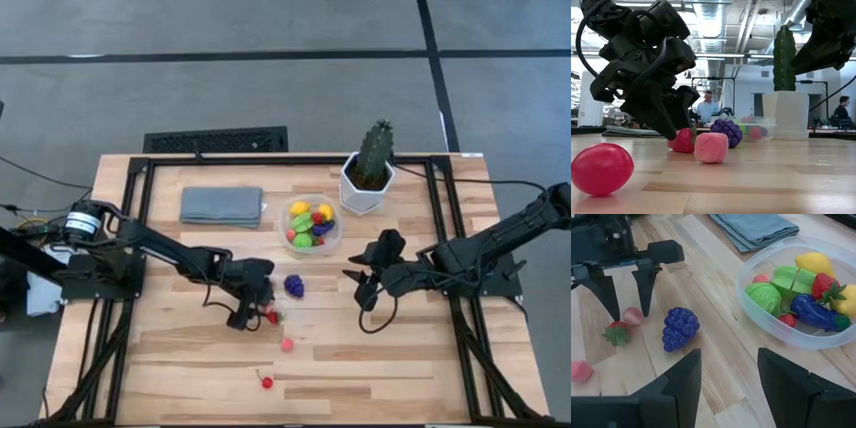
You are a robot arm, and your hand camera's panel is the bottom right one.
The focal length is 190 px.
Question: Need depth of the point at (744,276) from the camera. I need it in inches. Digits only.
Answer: 11.5

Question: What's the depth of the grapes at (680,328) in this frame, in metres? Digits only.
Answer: 0.251

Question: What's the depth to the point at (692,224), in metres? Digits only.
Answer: 0.471

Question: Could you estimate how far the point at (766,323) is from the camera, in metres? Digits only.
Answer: 0.231

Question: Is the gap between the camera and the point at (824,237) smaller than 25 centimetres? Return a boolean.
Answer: False

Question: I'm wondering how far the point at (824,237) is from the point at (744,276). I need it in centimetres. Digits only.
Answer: 21.6

